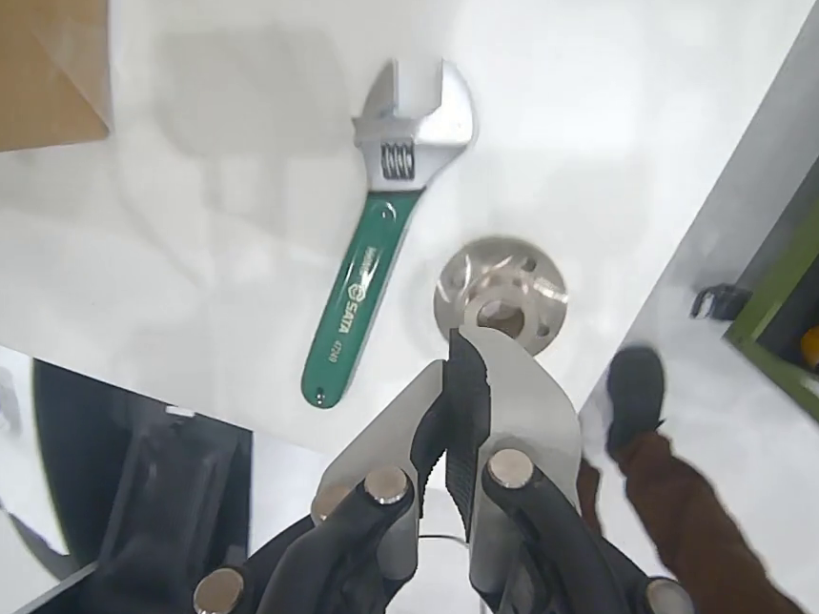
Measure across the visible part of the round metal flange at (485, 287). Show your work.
Physical span ~ 5.5 cm
Edge pixels: (438, 277), (567, 306)
Span in pixels = sqrt((567 - 438)**2 + (306 - 277)**2) = 132 px
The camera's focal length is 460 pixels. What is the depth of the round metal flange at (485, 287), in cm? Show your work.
Depth = focal length * physical span / span in pixels = 460 * 5.5 / 132 = 19.2 cm
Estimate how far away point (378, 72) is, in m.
0.162
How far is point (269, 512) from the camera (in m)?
0.653
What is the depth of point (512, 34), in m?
0.152
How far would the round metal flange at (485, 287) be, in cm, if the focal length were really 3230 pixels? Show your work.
Depth = focal length * physical span / span in pixels = 3230 * 5.5 / 132 = 134.6 cm
